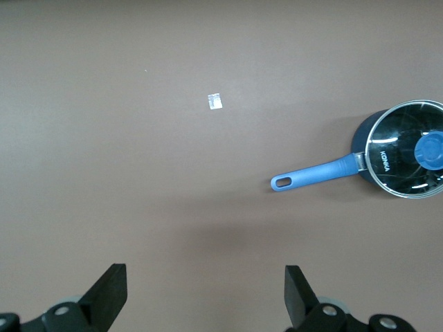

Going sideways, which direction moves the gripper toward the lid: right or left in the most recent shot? right
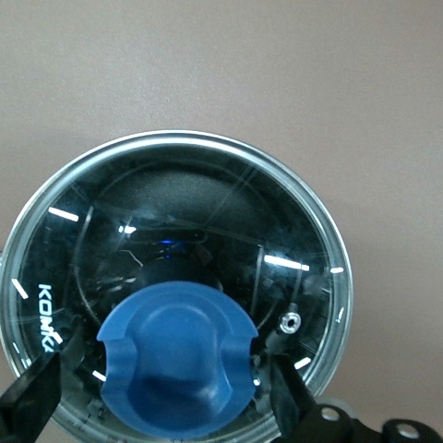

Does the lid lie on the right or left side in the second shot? left
